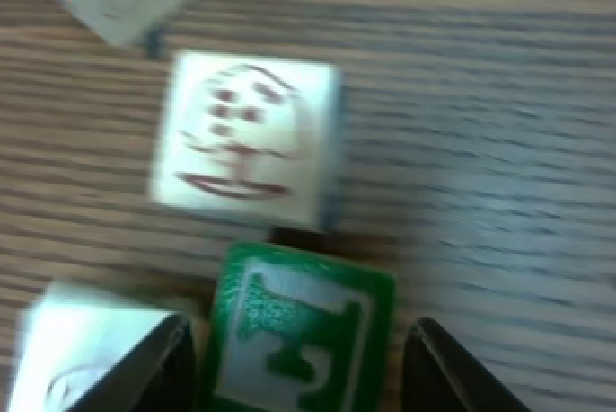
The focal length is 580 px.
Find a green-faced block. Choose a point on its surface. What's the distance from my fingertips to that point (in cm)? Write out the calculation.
Where the fingertips would meet: pixel (295, 348), depth ≈ 9.5 cm
Green-faced block: pixel (304, 304), depth ≈ 9.7 cm
Ahead = object depth - fingertip depth = 9.7 - 9.5 = 0.2 cm
Right of the fingertips ≈ 0.1 cm
Down from the fingertips ≈ -0.6 cm
Total distance = sqrt(ahead^2 + right^2 + down^2) = sqrt(0.2^2 + 0.1^2 + (-0.6)^2) = 0.6 cm
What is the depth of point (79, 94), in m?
0.14
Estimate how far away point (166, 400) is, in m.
0.08
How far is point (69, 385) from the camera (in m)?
0.10
